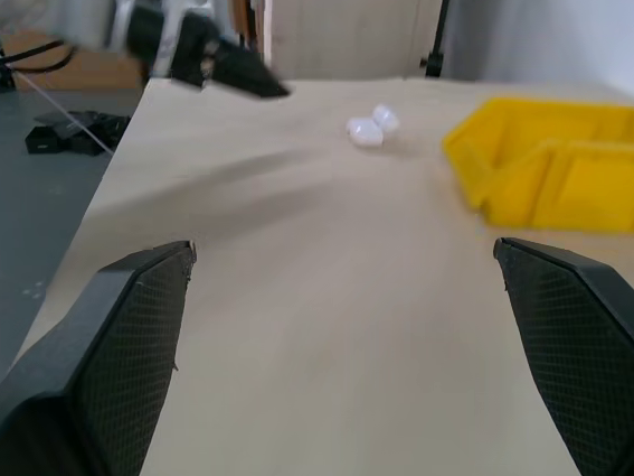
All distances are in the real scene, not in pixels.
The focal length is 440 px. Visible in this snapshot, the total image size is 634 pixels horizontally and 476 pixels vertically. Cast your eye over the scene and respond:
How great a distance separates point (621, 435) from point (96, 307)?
7.8 cm

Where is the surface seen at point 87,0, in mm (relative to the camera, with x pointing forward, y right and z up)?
(318, -166, 171)

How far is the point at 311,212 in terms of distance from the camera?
1.199 feet

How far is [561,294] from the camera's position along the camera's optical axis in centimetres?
7.6

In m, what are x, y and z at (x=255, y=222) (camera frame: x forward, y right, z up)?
(0.347, -0.048, 0.012)

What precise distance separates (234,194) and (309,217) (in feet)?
0.236

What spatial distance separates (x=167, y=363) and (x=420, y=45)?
1089 mm

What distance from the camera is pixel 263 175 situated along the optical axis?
41.6 cm

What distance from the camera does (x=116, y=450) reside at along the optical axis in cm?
6.4

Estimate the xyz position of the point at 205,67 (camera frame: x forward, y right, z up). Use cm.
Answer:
(35.8, -9.1, 13.8)

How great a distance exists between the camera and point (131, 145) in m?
0.464

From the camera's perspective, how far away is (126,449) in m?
0.067

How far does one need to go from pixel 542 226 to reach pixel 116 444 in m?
0.358

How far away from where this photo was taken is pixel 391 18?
38.43 inches

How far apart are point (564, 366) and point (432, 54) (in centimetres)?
108.1

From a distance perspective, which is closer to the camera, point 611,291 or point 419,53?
point 611,291

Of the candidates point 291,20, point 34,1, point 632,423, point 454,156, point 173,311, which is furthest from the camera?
point 291,20

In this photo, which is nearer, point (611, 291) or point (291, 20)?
point (611, 291)

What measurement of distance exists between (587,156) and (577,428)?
0.297 m

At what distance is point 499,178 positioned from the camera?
1.065 feet

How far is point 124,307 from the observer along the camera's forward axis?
0.068 metres

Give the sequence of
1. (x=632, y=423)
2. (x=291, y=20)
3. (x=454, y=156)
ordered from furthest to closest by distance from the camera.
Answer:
(x=291, y=20) → (x=454, y=156) → (x=632, y=423)

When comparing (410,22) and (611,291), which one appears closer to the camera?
(611,291)
